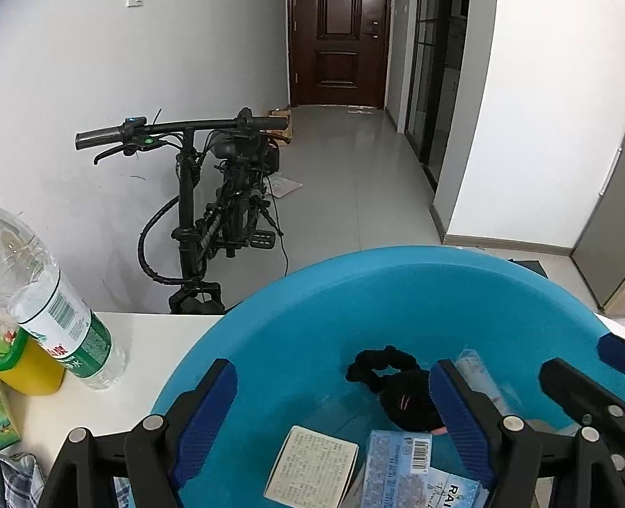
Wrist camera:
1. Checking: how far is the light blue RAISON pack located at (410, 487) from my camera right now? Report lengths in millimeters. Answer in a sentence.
The camera is separated from the light blue RAISON pack located at (410, 487) by 127 millimeters.
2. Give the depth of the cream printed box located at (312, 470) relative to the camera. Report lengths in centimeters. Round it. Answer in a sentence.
The cream printed box located at (312, 470) is at a depth of 13 centimeters.
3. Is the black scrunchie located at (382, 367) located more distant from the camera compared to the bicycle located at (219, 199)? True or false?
false
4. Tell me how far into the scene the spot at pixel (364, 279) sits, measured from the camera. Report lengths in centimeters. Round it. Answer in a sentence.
Relative to the camera, the spot at pixel (364, 279) sits at a depth of 19 centimeters.
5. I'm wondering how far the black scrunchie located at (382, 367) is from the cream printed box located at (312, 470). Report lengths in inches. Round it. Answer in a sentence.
The vector from the cream printed box located at (312, 470) to the black scrunchie located at (382, 367) has a length of 3 inches.
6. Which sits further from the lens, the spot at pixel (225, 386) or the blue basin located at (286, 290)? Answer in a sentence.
Given the blue basin located at (286, 290) and the spot at pixel (225, 386), the farther one from the lens is the blue basin located at (286, 290).
